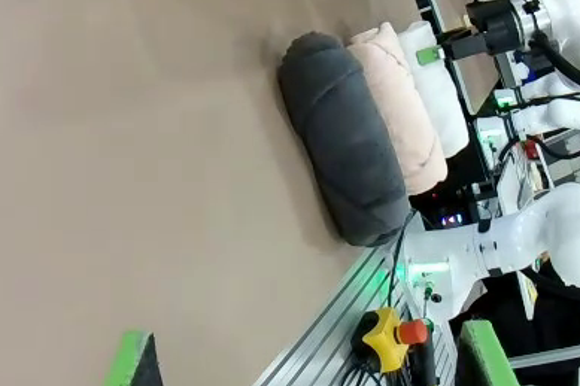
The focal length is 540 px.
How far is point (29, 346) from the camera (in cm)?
23.5
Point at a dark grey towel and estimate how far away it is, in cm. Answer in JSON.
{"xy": [333, 111], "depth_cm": 48.5}
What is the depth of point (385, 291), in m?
0.957
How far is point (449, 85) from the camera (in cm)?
82.2
